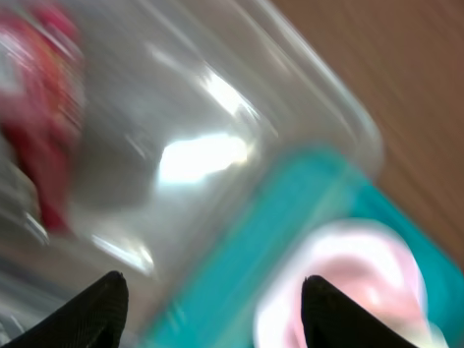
Input: In this picture, the teal tray at [315, 187] is left of the gripper or right?
Output: right
Input: How much reach is still needed along the approach axis to get level with the teal tray at [315, 187]?
Output: 0.187 m
